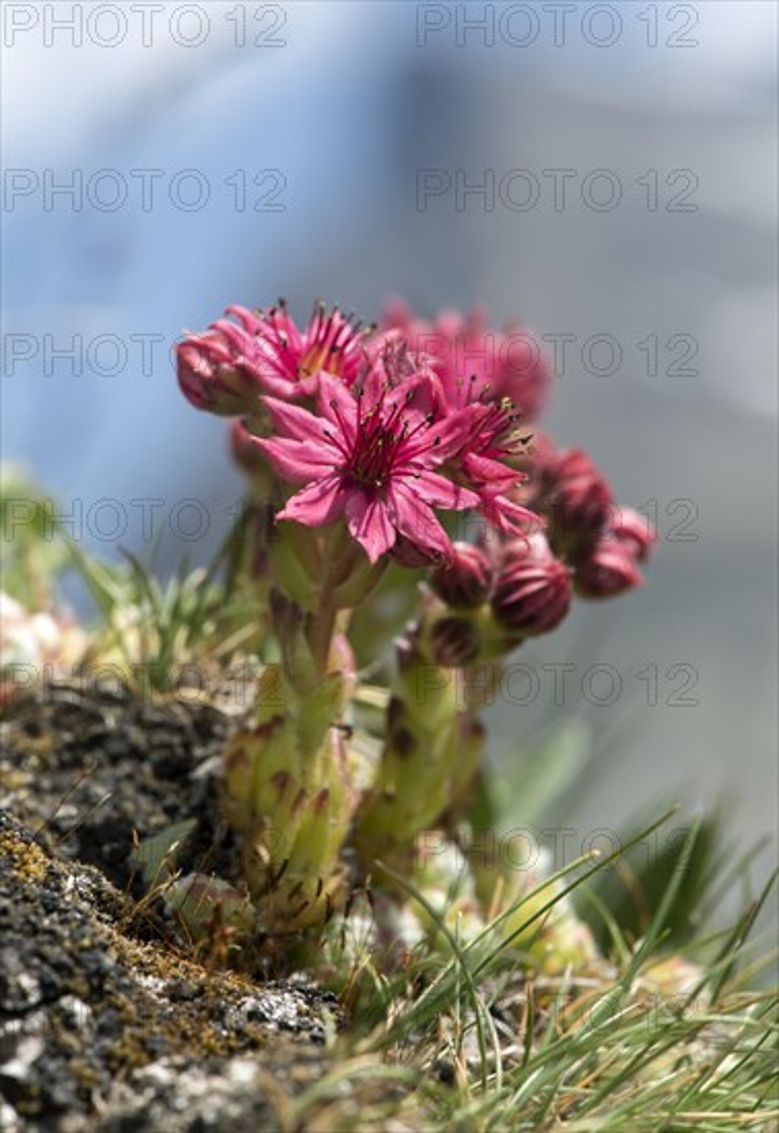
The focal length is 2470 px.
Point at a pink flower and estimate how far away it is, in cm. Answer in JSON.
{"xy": [369, 462], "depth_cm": 24.0}
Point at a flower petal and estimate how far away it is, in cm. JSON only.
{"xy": [297, 458], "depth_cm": 23.9}
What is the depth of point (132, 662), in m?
0.300
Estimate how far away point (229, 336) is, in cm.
25.2
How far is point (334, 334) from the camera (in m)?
0.257
